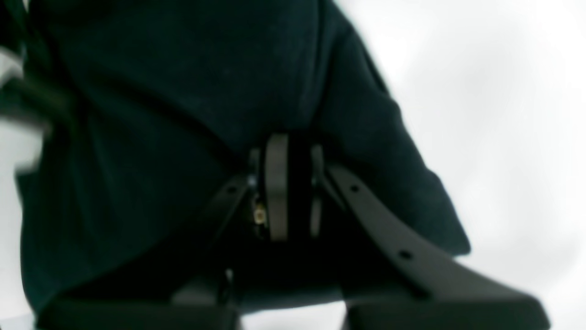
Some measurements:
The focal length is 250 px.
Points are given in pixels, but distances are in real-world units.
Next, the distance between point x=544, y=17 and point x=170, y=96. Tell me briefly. As the crow flies, point x=544, y=17 to point x=170, y=96 is 0.191 m.
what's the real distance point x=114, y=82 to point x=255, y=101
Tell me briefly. Going straight from point x=114, y=82 to point x=255, y=101 covers 0.077 m.
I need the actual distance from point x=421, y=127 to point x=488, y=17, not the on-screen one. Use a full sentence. In the real scene, point x=421, y=127 and point x=488, y=17 are separated by 0.068 m, point to point.
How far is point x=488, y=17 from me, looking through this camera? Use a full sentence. The estimated depth of point x=488, y=17 from the camera is 0.126 m.
